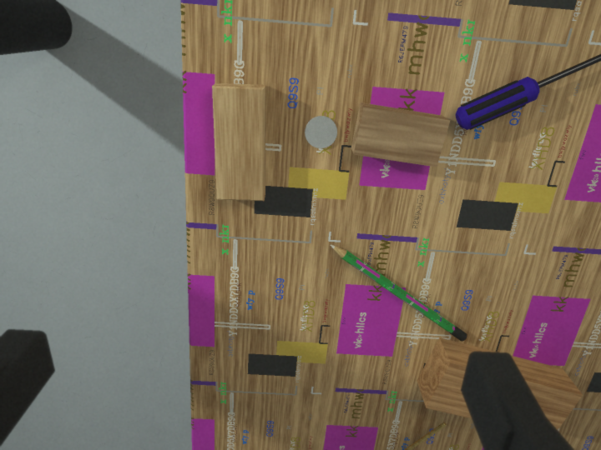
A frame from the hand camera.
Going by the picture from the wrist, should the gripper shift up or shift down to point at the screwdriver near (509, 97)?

Up.

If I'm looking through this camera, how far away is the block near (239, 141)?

0.312 metres.

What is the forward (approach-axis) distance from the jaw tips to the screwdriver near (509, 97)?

0.228 metres.

